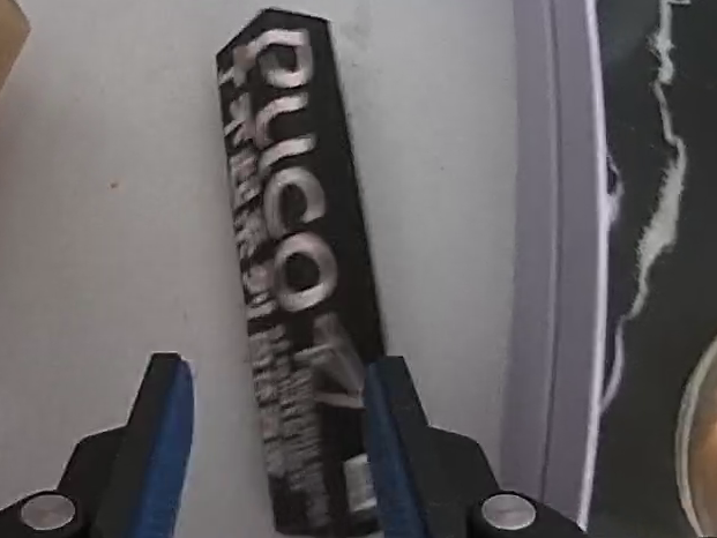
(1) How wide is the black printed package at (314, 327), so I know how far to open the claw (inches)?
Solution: 1 inch
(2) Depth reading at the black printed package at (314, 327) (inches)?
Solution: 6 inches
